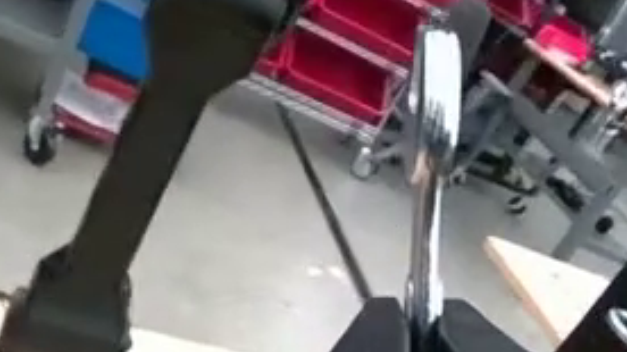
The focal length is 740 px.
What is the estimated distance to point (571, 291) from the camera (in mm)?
1466

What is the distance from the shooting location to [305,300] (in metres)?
2.53

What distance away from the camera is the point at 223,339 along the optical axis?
2.15 meters

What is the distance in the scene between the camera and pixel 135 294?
2.14 meters

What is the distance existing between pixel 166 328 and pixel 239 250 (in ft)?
1.88

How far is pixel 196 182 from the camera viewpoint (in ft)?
9.43

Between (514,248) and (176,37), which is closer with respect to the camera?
(176,37)

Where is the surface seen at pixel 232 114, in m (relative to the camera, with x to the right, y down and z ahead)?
(-0.396, -0.302, 3.684)

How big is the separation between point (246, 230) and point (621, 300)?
8.220ft

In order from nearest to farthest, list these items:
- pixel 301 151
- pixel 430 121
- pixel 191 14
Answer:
pixel 430 121, pixel 191 14, pixel 301 151

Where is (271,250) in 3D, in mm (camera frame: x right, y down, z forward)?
(-152, 277, 2706)

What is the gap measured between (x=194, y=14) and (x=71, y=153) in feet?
7.48

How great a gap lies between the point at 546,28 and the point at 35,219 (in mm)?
2813

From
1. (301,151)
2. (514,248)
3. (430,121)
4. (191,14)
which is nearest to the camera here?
(430,121)

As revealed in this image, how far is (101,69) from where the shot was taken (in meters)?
2.53

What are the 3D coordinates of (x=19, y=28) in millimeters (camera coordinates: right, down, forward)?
(-891, -447, 2278)

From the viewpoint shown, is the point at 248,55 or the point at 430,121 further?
the point at 248,55

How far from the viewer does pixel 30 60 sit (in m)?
3.04

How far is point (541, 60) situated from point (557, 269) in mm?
2448

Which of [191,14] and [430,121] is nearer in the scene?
[430,121]

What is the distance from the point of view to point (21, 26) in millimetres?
2282

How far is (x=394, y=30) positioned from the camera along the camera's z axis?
3.52 meters

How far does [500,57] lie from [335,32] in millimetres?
1043
